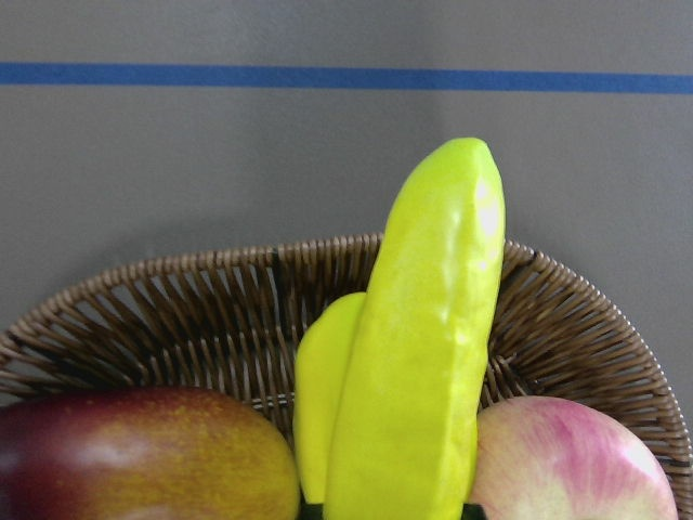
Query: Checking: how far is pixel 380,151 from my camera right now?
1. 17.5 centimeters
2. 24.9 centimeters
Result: 2.
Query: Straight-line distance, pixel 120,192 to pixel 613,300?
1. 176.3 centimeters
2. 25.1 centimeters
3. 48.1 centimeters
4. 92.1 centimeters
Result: 2.
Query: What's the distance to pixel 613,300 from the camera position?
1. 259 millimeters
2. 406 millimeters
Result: 1.
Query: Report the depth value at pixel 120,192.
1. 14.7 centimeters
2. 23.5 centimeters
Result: 2.
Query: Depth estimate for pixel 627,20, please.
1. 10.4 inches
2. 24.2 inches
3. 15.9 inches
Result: 1.
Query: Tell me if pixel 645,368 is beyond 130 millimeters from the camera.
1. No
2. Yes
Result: 2.
